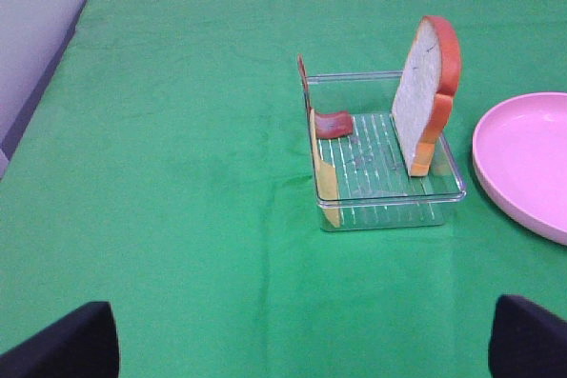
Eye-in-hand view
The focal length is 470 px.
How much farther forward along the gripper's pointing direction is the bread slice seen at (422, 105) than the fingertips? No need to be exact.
Roughly 35 cm ahead of the tips.

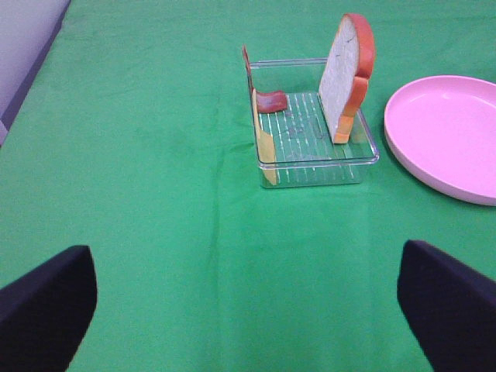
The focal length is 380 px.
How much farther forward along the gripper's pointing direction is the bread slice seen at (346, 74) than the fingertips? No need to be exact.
Roughly 34 cm ahead of the tips.

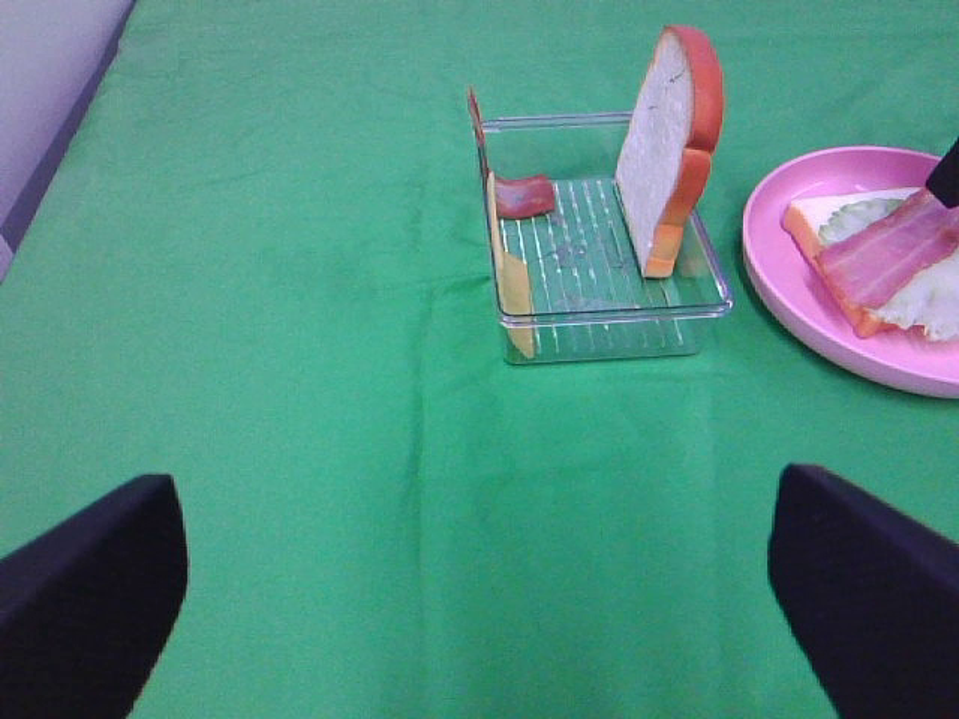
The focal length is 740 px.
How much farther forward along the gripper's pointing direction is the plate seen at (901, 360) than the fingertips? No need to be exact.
Roughly 30 cm ahead of the tips.

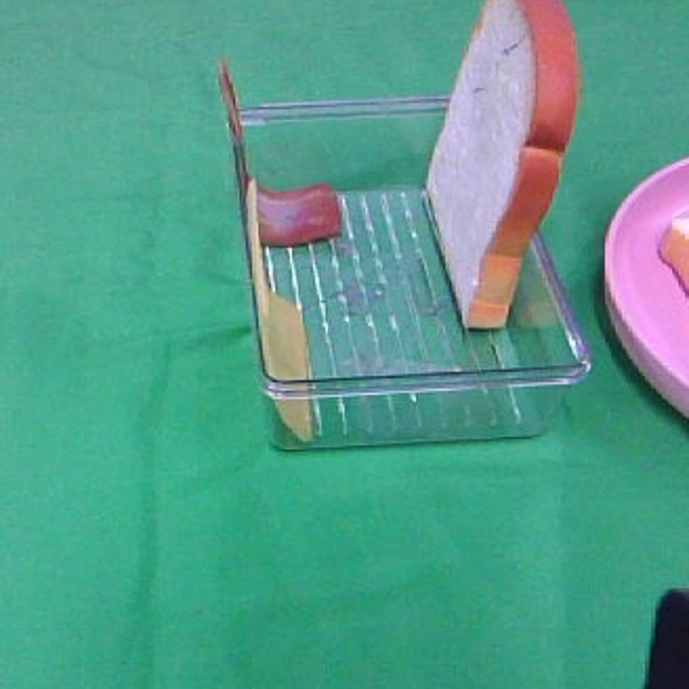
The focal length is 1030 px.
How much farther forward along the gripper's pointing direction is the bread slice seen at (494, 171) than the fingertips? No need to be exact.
Roughly 35 cm ahead of the tips.

